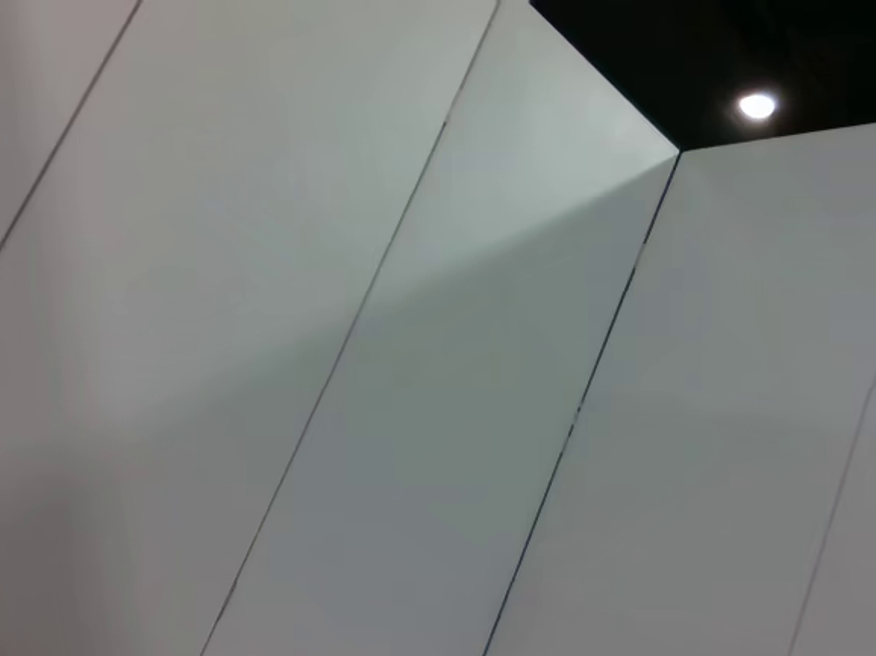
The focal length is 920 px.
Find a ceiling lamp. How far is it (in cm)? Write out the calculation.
Pixel: (758, 105)
Opposite edges: (737, 107), (778, 107)
Span in the image = 778 - 737 = 41 px
True span ≈ 14.3 cm
Depth = focal length · true span / span in the image = 920 · 14.3 / 41 = 320.9 cm
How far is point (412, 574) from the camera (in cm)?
112.1
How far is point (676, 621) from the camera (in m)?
1.033
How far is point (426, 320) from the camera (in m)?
1.118
